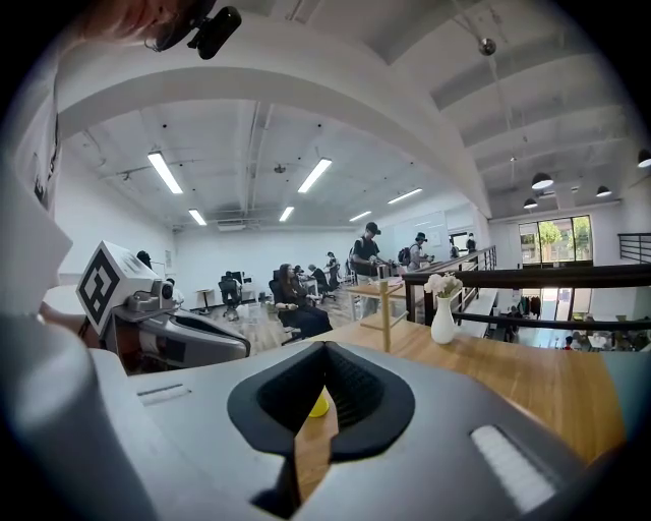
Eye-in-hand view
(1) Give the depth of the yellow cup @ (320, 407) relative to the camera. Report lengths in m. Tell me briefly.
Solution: Close to 0.3 meters.
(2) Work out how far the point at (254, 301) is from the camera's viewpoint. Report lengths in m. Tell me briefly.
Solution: Close to 5.0 meters.
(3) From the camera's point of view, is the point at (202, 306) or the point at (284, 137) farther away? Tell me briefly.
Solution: The farther one is the point at (202, 306).
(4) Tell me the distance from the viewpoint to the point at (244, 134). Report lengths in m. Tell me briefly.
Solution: Estimated at 1.9 meters.
